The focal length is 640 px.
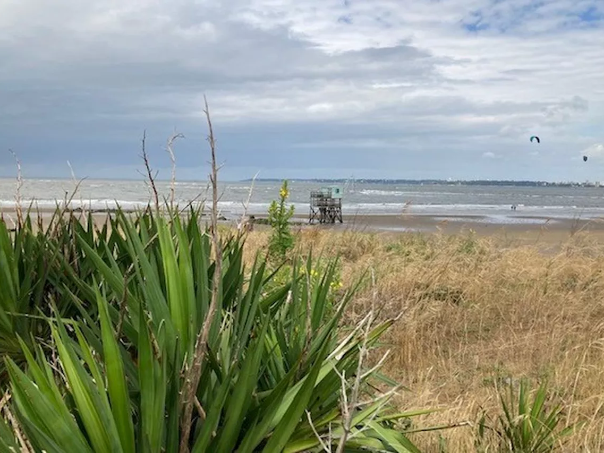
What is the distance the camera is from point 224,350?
78.9 inches

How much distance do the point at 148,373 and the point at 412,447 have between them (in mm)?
1056

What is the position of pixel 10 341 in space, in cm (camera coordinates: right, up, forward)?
(-124, -49, 269)

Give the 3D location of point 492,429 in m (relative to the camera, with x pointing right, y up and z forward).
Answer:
(0.99, -1.05, 3.30)

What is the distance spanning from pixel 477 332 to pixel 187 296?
15.3 feet

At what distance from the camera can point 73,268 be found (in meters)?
2.91

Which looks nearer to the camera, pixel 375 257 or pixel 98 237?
pixel 98 237

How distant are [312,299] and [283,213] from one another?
543 centimetres

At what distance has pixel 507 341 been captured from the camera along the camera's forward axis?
18.8ft

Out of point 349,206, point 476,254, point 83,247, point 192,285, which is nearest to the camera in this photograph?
point 192,285

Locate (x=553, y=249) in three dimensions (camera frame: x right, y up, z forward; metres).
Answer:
(6.73, -0.61, 17.03)

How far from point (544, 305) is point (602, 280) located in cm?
159

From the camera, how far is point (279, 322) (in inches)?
93.2

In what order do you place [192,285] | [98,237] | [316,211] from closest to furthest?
[192,285]
[98,237]
[316,211]

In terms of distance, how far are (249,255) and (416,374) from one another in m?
5.66

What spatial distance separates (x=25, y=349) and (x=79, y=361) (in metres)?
0.16

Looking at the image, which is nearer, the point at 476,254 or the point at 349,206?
the point at 476,254

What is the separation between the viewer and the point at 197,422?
1.83 m

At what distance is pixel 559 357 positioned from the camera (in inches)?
199

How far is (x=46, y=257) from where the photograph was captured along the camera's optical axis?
8.92ft

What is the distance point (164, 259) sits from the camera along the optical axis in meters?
2.00

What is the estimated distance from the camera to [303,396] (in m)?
1.71

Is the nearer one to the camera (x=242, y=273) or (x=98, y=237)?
(x=242, y=273)
